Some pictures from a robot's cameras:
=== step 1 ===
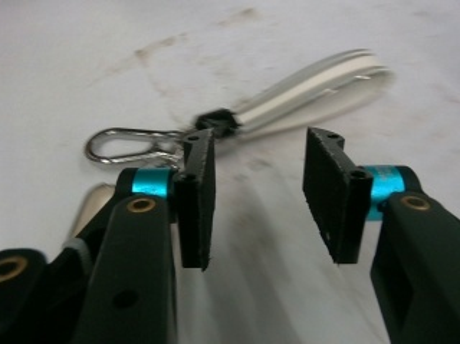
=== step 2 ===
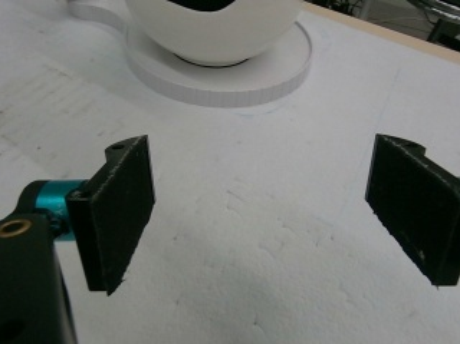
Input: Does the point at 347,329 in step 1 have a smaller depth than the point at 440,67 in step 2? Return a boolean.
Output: True
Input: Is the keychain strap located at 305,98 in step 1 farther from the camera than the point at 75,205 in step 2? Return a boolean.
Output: True
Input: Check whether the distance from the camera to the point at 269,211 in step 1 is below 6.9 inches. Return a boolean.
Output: True
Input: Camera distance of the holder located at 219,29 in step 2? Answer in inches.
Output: 7.8
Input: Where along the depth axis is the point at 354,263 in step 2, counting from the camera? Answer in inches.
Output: 6.5
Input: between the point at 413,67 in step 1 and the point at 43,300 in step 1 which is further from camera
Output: point at 413,67 in step 1
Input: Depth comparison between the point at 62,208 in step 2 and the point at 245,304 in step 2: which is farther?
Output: point at 245,304 in step 2
